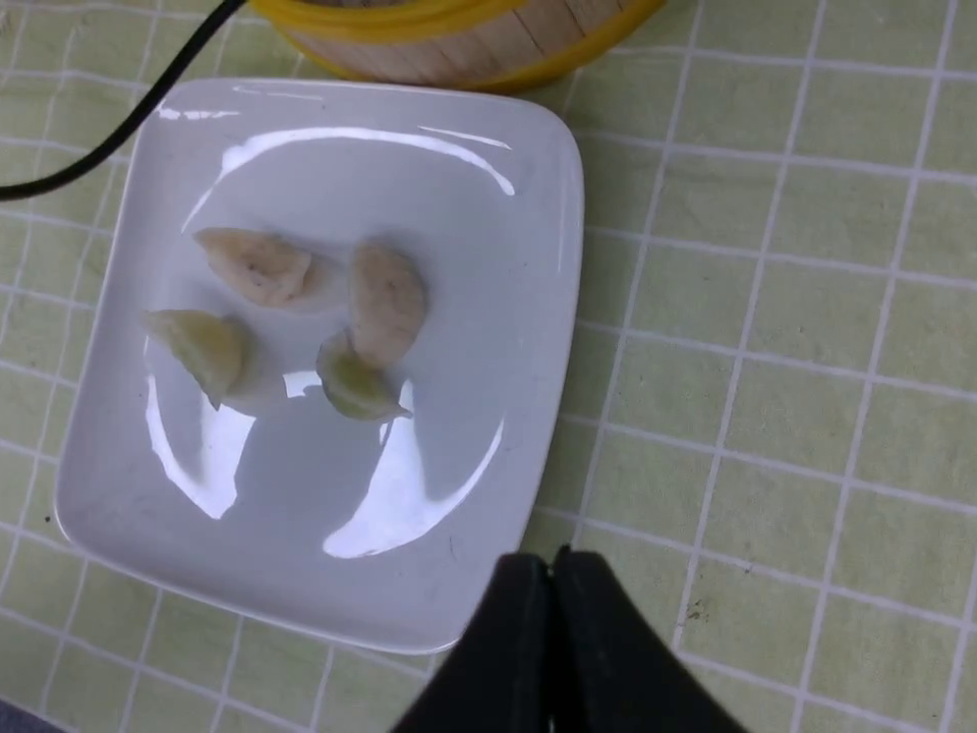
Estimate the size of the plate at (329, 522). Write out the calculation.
True size ≈ 23.7 cm
Opposite edges: (265, 619), (391, 86)
Size in the image = √((391 − 265)² + (619 − 86)²) = 548 px
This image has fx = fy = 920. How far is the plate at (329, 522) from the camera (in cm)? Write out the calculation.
Distance = focal length × true size ÷ size in the image = 920 × 23.7 ÷ 548 = 39.8 cm
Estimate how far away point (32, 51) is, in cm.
51.4
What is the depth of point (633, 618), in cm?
9.6
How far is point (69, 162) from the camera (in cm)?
49.0
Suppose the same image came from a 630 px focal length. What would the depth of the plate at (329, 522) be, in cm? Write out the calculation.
Distance = focal length × true size ÷ size in the image = 630 × 23.7 ÷ 548 = 27.2 cm
